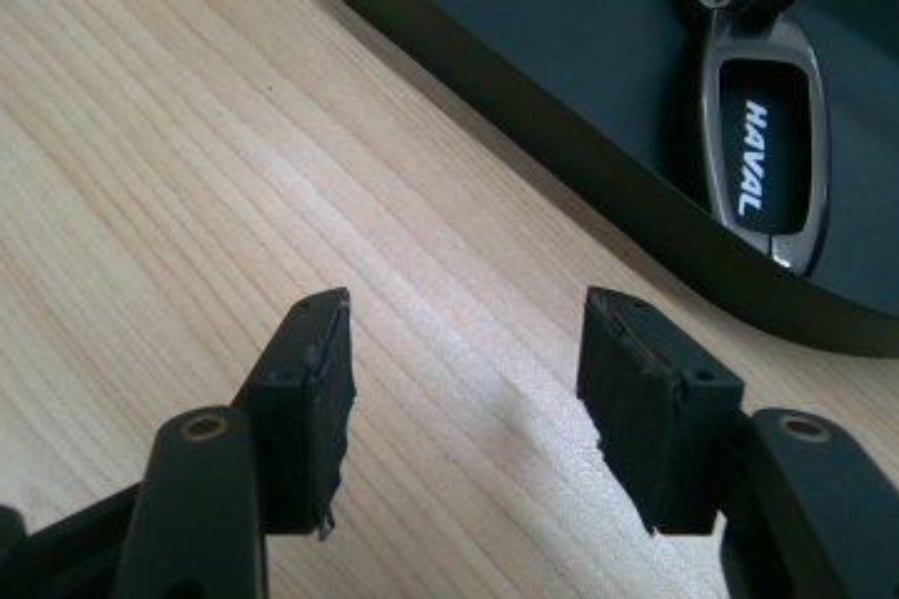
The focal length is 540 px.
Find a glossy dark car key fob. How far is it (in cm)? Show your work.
Pixel: (755, 133)
Opposite edges: (680, 137), (827, 137)
Apparent size = 827 - 680 = 147 px
Actual size ~ 4.1 cm
Depth = focal length * actual size / apparent size = 540 * 4.1 / 147 = 15.1 cm
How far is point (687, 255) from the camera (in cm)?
14.6
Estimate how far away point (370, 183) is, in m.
0.167
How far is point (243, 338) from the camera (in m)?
0.152
